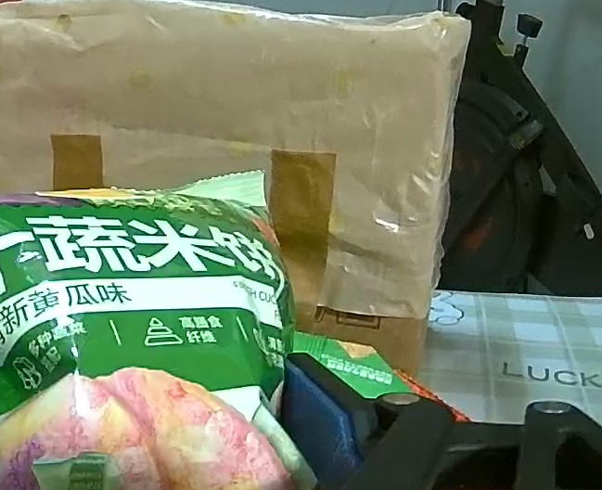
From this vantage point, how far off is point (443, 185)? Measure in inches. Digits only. 11.5
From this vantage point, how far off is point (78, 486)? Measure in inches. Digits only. 3.6
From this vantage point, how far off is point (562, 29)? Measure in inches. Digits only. 58.7
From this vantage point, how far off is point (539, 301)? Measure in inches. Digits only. 22.6
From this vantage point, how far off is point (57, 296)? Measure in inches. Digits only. 4.2
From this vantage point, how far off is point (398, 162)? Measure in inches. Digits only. 11.3
